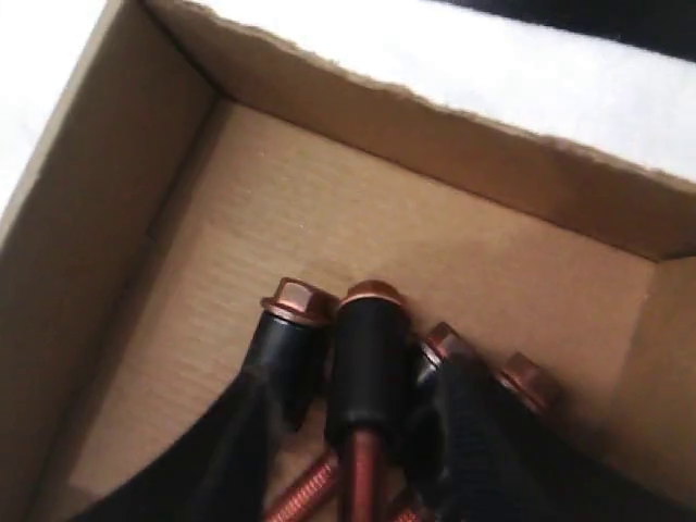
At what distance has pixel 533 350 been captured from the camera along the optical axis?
139 millimetres

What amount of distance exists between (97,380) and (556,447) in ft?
0.41

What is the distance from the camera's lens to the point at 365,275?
5.65 inches

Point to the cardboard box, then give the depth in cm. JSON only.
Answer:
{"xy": [359, 216], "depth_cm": 14.6}

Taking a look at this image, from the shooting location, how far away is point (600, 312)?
0.14 meters

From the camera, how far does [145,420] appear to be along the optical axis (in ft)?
0.48

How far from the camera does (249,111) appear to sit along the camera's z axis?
0.15 m

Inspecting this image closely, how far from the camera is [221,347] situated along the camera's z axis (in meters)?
0.15

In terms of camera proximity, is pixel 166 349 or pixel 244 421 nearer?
pixel 244 421

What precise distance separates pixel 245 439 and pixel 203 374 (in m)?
0.07

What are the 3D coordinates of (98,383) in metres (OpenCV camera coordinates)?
(-0.070, 0.040, 0.148)

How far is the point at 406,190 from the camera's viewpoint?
0.481ft

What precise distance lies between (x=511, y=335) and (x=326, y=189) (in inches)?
2.47

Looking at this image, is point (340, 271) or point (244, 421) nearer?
point (244, 421)

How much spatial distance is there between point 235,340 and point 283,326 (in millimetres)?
25

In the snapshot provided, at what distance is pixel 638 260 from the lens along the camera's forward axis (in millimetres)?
141

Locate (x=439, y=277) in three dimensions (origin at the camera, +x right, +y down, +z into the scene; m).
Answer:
(0.023, 0.011, 0.143)
